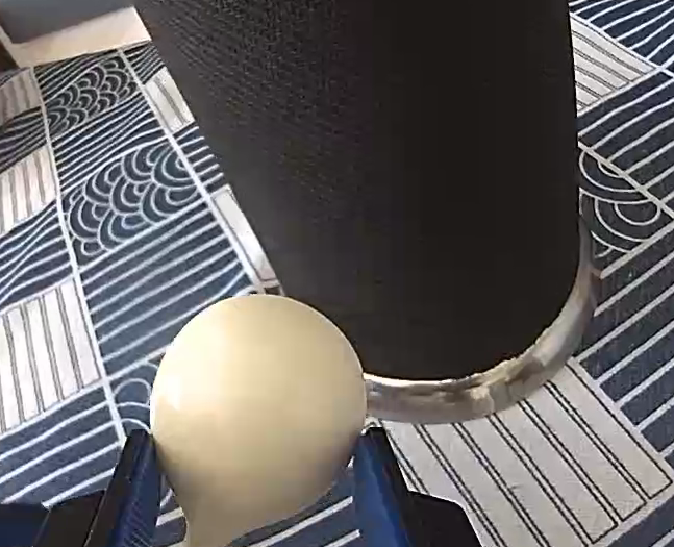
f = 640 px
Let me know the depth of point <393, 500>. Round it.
10 cm
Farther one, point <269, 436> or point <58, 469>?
point <58, 469>
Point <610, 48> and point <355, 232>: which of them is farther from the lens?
point <610, 48>
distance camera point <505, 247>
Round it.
16 cm
